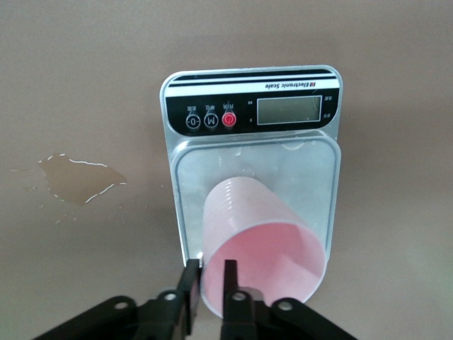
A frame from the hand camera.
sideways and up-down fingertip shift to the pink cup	3 cm to the right, 0 cm up
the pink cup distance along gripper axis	5 cm
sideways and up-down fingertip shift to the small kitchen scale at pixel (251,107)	3 cm to the right, 11 cm up
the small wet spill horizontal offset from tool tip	13 cm to the left
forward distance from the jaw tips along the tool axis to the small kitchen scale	7 cm
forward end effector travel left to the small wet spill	9 cm
